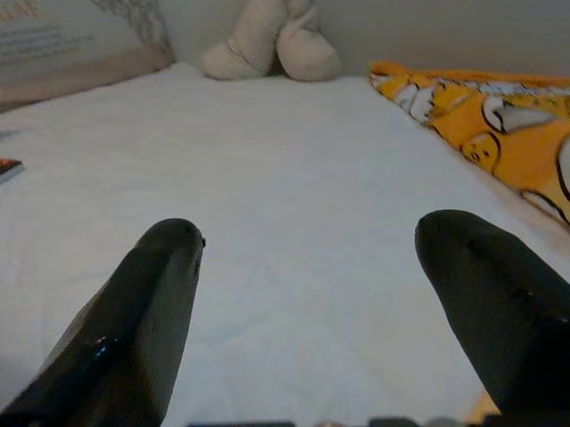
- point (46,392) observed depth (inches): 2.1
- point (477,361) observed depth (inches): 3.1
- point (135,17) observed depth (inches): 49.2
- point (130,273) observed depth (inches): 2.8
- point (111,285) observed depth (inches): 2.7
- point (388,197) observed depth (inches): 19.9
- camera range to point (481,121) (inches): 24.7
- dist point (477,361) to point (130,273) (inches): 3.0
